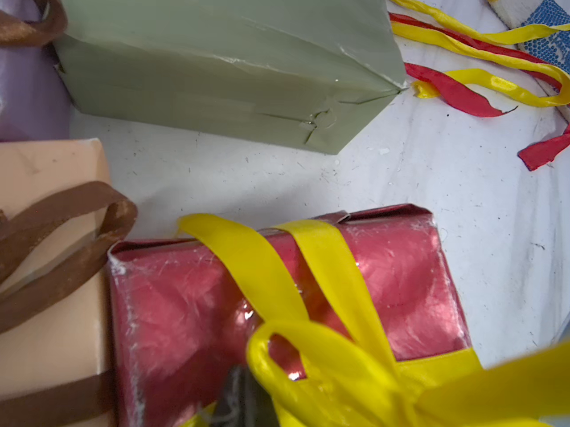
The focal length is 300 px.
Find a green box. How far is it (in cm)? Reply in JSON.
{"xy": [233, 42], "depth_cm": 13.9}
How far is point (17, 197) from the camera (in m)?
0.100
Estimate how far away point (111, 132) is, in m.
0.181
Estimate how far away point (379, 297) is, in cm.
11.4
